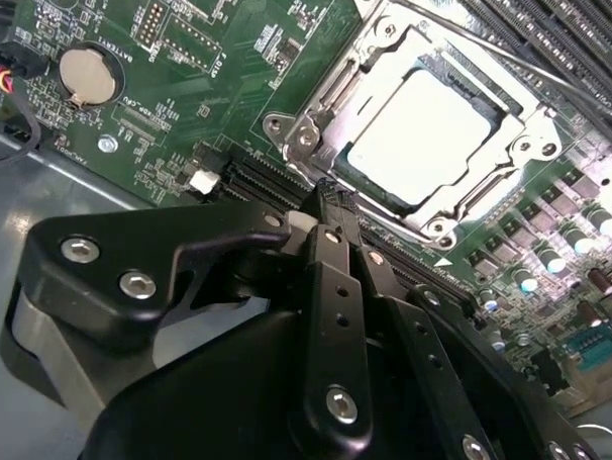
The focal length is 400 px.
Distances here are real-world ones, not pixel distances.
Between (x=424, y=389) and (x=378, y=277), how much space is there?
1.73 inches

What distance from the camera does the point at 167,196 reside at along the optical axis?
17.6cm

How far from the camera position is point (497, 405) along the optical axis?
3.57 inches

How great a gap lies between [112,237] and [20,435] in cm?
24.5

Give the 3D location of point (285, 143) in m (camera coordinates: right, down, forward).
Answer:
(-0.008, -0.034, 0.156)

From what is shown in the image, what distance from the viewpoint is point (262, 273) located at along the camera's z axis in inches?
4.28

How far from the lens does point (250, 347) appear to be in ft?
0.243

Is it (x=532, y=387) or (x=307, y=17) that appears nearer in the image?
(x=532, y=387)

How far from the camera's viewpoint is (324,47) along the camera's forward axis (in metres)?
0.141

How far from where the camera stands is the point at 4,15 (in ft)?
0.481

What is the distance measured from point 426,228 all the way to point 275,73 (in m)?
0.090

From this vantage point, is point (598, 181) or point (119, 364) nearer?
point (119, 364)

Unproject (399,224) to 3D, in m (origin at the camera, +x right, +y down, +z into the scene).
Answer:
(0.041, -0.002, 0.177)

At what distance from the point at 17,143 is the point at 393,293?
15.4cm

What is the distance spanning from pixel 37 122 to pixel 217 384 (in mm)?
133

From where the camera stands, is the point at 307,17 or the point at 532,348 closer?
the point at 307,17

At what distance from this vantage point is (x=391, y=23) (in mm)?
131

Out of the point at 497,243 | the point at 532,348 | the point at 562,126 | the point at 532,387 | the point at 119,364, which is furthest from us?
the point at 532,348

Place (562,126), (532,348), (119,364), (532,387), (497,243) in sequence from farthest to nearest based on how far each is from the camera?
1. (532,348)
2. (497,243)
3. (562,126)
4. (532,387)
5. (119,364)

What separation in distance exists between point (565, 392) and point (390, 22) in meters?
0.199

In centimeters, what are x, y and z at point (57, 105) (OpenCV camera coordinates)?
(-9.8, -4.9, 15.4)

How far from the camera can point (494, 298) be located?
0.196 metres

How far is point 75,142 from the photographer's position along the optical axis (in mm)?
163
